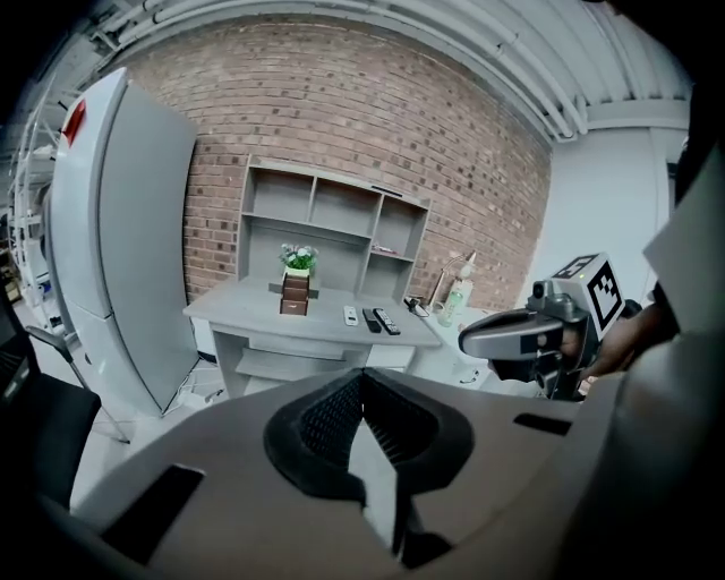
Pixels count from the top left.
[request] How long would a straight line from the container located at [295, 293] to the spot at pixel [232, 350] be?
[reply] 490 mm
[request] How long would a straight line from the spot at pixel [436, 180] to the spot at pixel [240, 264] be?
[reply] 1174 mm
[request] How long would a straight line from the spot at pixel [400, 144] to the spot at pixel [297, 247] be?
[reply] 789 mm
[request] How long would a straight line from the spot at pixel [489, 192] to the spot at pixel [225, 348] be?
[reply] 1825 mm
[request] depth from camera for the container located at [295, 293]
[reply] 647 mm
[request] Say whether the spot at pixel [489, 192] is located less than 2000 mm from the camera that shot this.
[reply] yes
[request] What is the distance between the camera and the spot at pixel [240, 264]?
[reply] 742 mm
